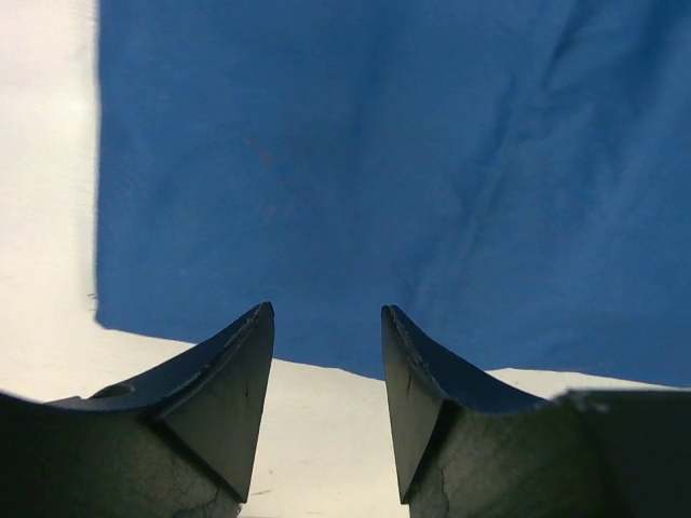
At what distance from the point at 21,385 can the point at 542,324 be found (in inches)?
14.61

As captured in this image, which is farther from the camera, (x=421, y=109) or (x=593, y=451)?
(x=421, y=109)

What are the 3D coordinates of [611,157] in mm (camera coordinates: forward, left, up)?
(229, -147, 58)

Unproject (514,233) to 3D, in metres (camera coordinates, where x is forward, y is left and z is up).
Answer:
(0.267, -0.108, 0.019)

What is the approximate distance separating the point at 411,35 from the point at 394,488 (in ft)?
1.24

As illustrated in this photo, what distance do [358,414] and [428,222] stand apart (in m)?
0.17

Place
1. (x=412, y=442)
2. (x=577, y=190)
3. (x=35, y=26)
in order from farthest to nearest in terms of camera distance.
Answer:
(x=577, y=190) → (x=35, y=26) → (x=412, y=442)

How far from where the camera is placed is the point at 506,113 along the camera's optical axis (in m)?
0.24

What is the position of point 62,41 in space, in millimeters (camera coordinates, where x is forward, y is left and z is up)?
(208, 139, 110)

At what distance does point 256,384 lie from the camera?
0.390 feet

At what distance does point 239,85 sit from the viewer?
22.3 centimetres

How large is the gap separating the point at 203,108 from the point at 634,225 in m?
0.25

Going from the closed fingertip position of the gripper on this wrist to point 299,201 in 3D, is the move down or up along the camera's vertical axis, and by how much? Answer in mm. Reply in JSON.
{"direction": "up", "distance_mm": 55}

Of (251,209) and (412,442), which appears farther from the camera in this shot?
(251,209)

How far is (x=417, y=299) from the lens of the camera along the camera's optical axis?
0.30m

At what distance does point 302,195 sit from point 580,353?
0.24m

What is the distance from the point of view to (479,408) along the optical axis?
63 mm

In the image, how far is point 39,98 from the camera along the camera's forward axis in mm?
218

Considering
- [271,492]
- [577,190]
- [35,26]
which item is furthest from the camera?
[271,492]

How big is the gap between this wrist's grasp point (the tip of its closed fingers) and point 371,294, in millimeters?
146

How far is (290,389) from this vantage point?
32.9 cm

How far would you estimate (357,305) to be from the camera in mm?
296

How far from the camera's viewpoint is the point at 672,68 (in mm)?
208

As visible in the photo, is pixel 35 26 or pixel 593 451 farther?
pixel 35 26

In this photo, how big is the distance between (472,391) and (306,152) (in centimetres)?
19.4

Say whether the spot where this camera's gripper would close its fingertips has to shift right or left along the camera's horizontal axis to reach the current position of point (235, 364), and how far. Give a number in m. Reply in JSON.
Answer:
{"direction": "left", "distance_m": 0.020}

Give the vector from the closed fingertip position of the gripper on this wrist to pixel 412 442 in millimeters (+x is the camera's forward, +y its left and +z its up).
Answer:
(-65, -19, -19)
